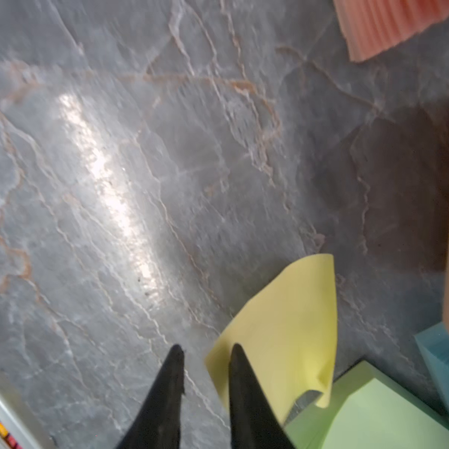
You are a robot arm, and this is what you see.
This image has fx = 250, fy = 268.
Measured left/right from the fingertips, the curled salmon page at column 378, row 24 sits 6 centimeters to the right.
The approach depth from the fingertips to the curled salmon page at column 378, row 24 is about 4 centimeters.
Seen from the wrist camera, the curled salmon page at column 378, row 24 sits off the gripper axis vertically, at 10 centimeters up.
